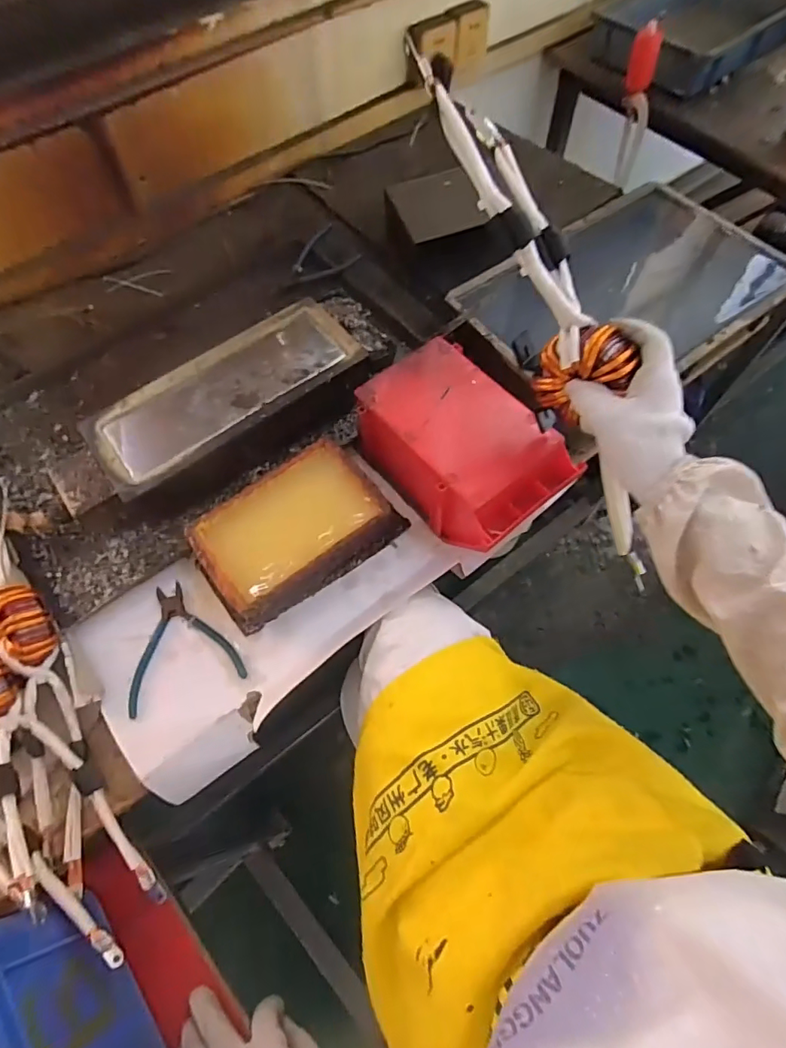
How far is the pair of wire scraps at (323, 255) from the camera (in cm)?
82.6
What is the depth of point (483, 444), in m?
0.554
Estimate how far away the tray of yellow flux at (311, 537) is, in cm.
59.6
